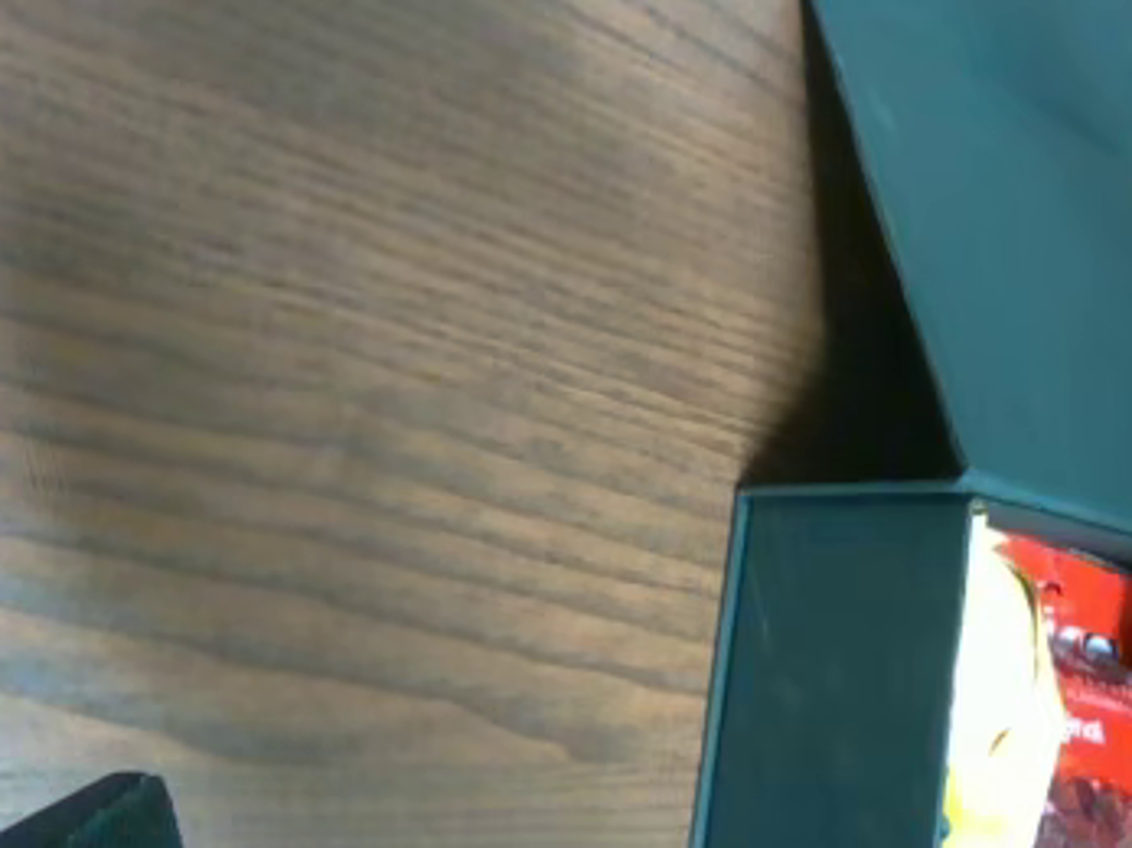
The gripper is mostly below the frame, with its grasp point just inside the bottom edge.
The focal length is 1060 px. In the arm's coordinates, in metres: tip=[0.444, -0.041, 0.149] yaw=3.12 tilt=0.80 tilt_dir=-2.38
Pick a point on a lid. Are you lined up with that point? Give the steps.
Lid: pixel (993, 30)
Going straight down, the gripper lands at: (212, 659)
Gap right in the picture ~ 0.253 m
Gap up in the picture ~ 0.207 m
Picture right, in the arm's axes = (cos(yaw), sin(yaw)) = (cos(3.12), sin(3.12)) = (-1.000, 0.022)
Picture up, in the arm's axes = (-sin(yaw), cos(yaw)) = (-0.022, -1.000)
Move = gap right * picture right + gap up * picture up = 0.253 * (-1.000, 0.022) + 0.207 * (-0.022, -1.000) = (-0.258, -0.201) m
New position = tip + move = (0.444, -0.041) + (-0.258, -0.201) = (0.186, -0.242) m
Distance to move = sqrt((-0.258)**2 + (-0.201)**2) = 0.327 m
Lined up (within 0.02 m)? 0.327 >= 0.02, so no
